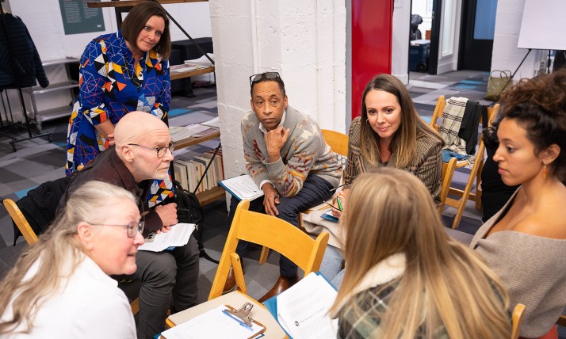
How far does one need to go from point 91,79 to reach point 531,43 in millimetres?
6415

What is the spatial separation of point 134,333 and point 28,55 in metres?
5.70

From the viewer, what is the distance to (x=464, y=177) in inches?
188

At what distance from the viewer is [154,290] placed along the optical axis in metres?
2.34

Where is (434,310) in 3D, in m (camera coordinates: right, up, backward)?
(0.37, -0.35, -1.19)

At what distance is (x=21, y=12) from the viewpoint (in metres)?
6.92

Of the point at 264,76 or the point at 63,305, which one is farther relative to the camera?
the point at 264,76

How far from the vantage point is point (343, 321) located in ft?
4.26

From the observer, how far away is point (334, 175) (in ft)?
10.5

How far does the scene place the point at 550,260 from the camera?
1582 mm

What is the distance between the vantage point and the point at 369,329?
125cm

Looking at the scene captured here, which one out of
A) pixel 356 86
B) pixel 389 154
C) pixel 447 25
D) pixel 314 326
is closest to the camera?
pixel 314 326

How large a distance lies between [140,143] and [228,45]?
5.13 ft

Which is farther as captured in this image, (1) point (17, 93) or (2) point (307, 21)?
(1) point (17, 93)

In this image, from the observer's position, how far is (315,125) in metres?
3.09

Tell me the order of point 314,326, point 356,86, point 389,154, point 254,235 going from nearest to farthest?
point 314,326, point 254,235, point 389,154, point 356,86

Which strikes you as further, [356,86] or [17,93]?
[17,93]

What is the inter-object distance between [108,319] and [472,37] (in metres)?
9.92

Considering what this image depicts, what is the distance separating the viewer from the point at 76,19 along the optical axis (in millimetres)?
7562

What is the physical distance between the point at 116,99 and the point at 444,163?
7.50 feet

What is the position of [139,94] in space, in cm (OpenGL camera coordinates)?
(-93, 48, -311)

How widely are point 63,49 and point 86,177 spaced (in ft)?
20.1

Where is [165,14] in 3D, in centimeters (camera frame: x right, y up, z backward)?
(-74, 98, -303)
